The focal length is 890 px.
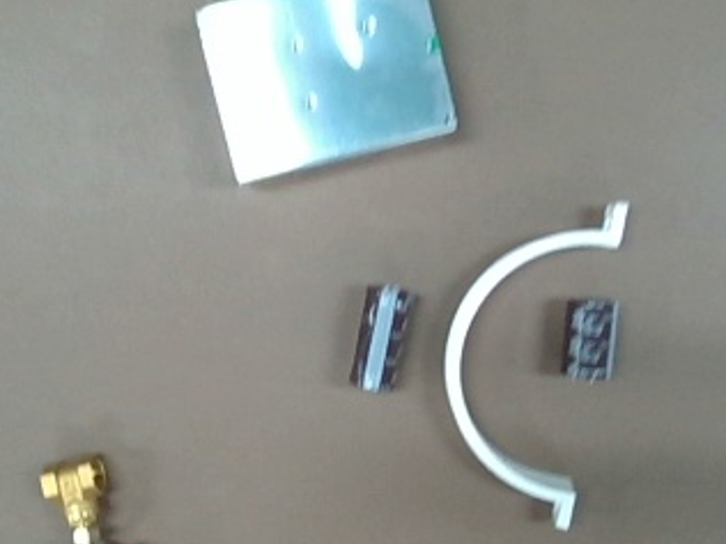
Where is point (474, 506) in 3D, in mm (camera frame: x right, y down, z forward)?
(71, 150, 565)

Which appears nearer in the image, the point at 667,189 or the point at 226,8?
the point at 226,8

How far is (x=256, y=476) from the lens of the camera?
564 mm

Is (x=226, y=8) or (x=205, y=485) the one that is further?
(x=205, y=485)

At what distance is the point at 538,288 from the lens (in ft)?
1.83

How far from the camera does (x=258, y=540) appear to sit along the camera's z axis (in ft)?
1.86

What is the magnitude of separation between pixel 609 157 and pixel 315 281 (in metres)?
0.20

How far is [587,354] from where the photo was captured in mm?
537

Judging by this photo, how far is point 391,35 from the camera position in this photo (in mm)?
513

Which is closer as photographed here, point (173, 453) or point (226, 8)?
point (226, 8)

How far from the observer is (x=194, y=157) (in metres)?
0.55

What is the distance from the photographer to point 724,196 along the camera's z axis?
55.5 cm

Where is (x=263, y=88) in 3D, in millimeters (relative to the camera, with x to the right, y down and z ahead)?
(-58, -104, 515)

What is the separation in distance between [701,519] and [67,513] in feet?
1.32

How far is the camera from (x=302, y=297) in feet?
1.83

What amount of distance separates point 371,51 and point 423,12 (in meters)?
0.04

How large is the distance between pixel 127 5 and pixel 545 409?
1.182 feet

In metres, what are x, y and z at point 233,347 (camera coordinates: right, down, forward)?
(-0.082, 0.048, 0.560)

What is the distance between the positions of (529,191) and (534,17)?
10.5 cm

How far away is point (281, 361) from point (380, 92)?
176 millimetres

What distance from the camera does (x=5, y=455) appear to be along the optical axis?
563 millimetres
